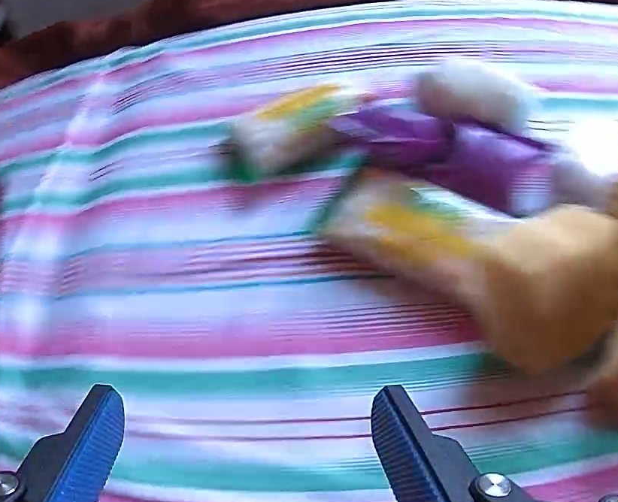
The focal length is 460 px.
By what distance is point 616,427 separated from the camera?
6.62 inches

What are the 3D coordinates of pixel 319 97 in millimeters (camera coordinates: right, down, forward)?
(8, -98, 286)

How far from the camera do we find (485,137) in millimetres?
236

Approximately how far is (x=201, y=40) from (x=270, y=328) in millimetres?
305

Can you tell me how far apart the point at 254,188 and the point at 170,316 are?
9.4 centimetres

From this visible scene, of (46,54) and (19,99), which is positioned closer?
(19,99)

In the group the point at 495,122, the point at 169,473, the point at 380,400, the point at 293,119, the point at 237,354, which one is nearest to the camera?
the point at 380,400

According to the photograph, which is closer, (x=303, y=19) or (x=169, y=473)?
(x=169, y=473)

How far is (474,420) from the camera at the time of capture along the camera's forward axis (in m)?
0.184

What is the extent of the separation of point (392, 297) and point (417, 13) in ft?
0.949

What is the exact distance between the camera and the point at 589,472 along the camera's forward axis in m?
0.160

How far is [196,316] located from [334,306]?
71mm

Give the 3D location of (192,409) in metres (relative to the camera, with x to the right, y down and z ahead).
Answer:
(-0.053, 0.074, 0.202)

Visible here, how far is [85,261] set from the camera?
0.869 feet

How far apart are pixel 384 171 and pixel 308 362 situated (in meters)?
0.110

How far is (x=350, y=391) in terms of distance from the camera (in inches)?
7.86

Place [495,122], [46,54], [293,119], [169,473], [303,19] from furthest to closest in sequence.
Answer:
[46,54], [303,19], [293,119], [495,122], [169,473]

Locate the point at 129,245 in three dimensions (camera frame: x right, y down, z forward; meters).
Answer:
(-0.108, -0.004, 0.265)

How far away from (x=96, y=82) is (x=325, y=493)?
40.2 cm

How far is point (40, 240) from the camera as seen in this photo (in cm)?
28.3

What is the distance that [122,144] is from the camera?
32.4 centimetres

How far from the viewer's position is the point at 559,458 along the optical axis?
0.167 metres

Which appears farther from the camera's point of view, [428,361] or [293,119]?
[293,119]
